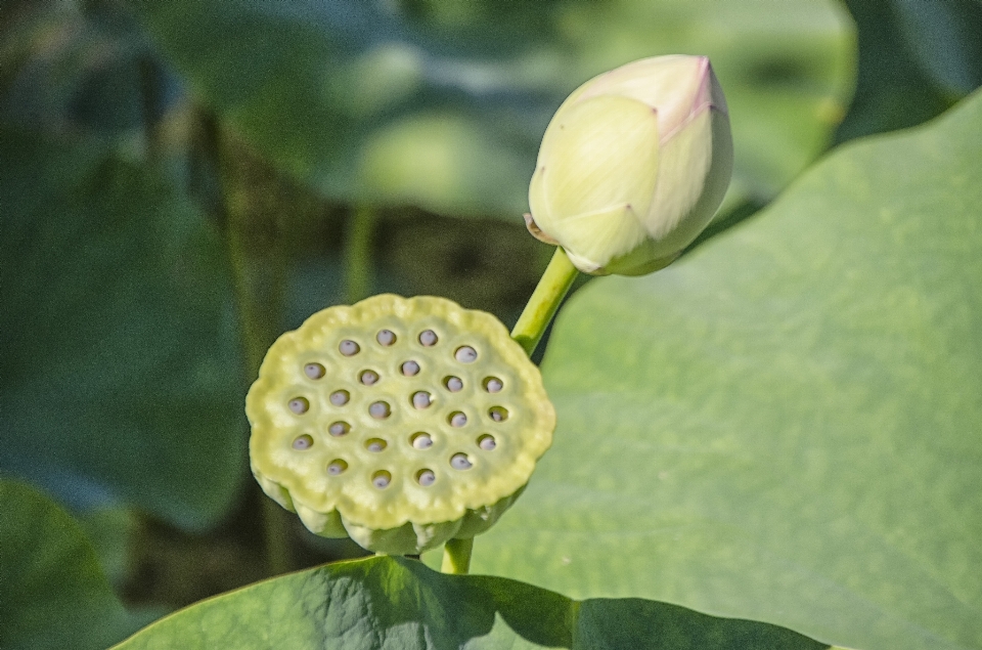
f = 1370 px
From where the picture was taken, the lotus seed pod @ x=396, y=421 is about 44.7 centimeters away.
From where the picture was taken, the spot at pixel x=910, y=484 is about 60.4 centimeters away.
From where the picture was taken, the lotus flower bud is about 45.2 centimeters away.
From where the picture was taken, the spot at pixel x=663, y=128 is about 44.6 centimeters away.
